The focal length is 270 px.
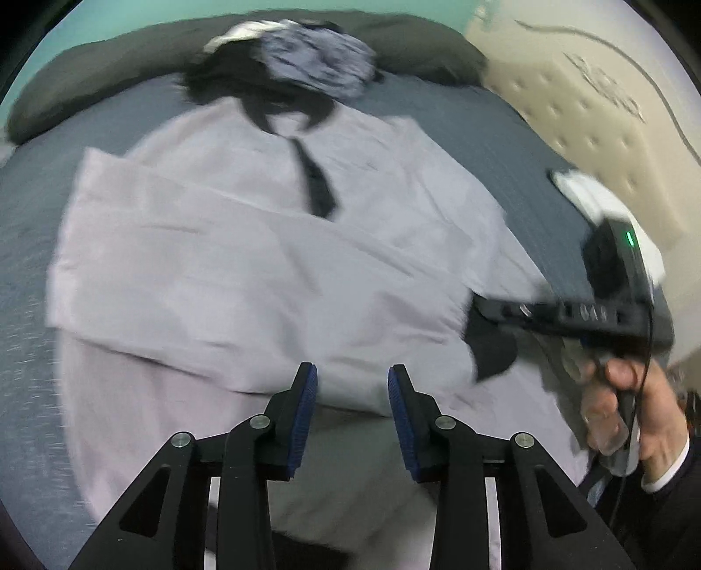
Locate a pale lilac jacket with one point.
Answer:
(246, 263)

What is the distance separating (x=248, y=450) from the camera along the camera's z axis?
0.205 feet

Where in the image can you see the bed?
[26, 228]

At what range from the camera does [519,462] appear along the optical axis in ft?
0.177

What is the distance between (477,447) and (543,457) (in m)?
0.022

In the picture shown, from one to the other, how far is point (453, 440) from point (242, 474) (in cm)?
5.9

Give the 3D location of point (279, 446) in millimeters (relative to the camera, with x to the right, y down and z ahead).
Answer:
(-22, 45, 70)

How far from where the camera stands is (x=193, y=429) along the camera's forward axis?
0.455 feet

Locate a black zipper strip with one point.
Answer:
(318,184)

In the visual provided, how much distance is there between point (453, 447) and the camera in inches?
2.53

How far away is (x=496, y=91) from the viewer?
74.7 cm

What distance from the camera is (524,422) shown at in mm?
161

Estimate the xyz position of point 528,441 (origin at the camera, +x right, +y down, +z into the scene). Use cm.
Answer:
(5.5, 4.6, 6.1)

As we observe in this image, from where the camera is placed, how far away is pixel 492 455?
0.206 feet

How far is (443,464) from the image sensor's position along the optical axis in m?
0.062

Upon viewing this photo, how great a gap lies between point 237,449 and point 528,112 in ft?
3.991

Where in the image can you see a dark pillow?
(110, 75)
